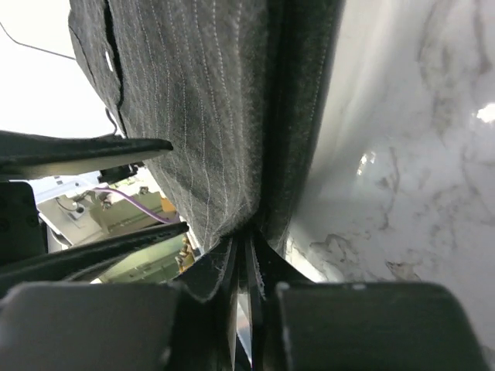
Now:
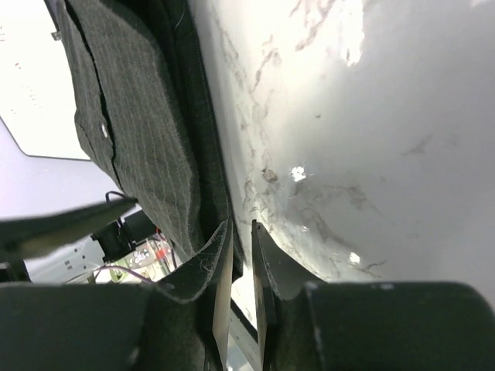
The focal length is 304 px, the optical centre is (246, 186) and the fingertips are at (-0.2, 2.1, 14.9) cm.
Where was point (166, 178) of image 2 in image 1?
[199, 170]
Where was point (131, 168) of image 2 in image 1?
[144, 130]
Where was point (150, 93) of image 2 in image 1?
[200, 57]
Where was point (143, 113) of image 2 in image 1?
[176, 71]
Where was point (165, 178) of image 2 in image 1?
[197, 168]
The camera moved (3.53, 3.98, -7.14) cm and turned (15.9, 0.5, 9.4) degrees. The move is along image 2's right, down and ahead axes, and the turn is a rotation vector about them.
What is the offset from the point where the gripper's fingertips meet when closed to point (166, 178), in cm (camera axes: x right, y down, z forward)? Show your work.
In image 1: (199, 170)
Lens distortion: small
Without the rotation = (199, 170) rotated by (-15.9, -0.5, -9.4) degrees = (200, 264)
Disparity in y = 264 − 178 = 86 px
Pixels from centre = 264 − 186 = 78 px
Depth = (focal length × move down − pixels from centre × move ahead) ÷ disparity = (304 × 3.98 − 78 × (-7.14)) ÷ 86 = (1209.92 − (-556.92)) ÷ 86 = 1766.84 ÷ 86 = 20.5 cm
Right of the camera = (x − centre x) × depth ÷ focal length = (166 − 246) × 20.5 ÷ 304 = -5.4 cm
Down from the camera = (y − centre y) × depth ÷ focal length = (178 − 186) × 20.5 ÷ 304 = -0.5 cm
From the fingertips = (right, down, depth) − fingertips = (-5.4, -0.5, 20.5) − (-0.2, 2.1, 14.9) = (-5.2, -2.6, 5.6) cm
If I closed now, would that point be between the fingertips? no
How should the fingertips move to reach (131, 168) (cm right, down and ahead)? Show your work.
In image 1: (144, 130)
Lens distortion: small
Without the rotation = (144, 130) rotated by (-15.9, -0.5, -9.4) degrees = (141, 232)
Disparity in y = 232 − 168 = 64 px
Pixels from centre = 232 − 186 = 46 px
Depth = (focal length × move down − pixels from centre × move ahead) ÷ disparity = (304 × 3.98 − 46 × (-7.14)) ÷ 64 = (1209.92 − (-328.44)) ÷ 64 = 1538.36 ÷ 64 = 24.0 cm
Right of the camera = (x − centre x) × depth ÷ focal length = (131 − 246) × 24.0 ÷ 304 = -9.1 cm
Down from the camera = (y − centre y) × depth ÷ focal length = (168 − 186) × 24.0 ÷ 304 = -1.4 cm
From the fingertips = (right, down, depth) − fingertips = (-9.1, -1.4, 24.0) − (-0.2, 2.1, 14.9) = (-8.9, -3.5, 9.1) cm
If I closed now, would that point be between the fingertips? no
